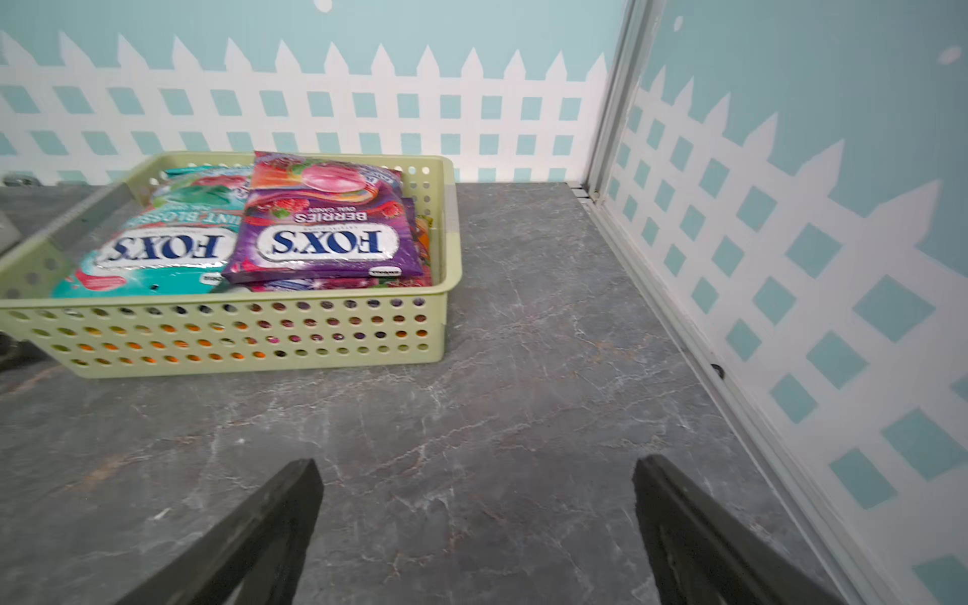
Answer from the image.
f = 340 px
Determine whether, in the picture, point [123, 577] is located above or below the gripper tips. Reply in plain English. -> Point [123, 577] appears below the gripper tips in the picture.
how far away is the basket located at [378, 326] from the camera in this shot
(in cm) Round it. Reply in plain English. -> Looking through the camera, the basket located at [378, 326] is about 24 centimetres away.
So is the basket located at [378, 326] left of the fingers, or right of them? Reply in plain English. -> In this image, the basket located at [378, 326] sits on the gripper's left.
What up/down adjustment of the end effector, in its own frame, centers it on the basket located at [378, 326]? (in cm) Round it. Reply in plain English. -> In the gripper's own frame, the vertical correction needed to align with the basket located at [378, 326] is 4 centimetres down.
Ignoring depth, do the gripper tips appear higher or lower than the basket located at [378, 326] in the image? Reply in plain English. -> In the image, the gripper tips appear lower than the basket located at [378, 326].
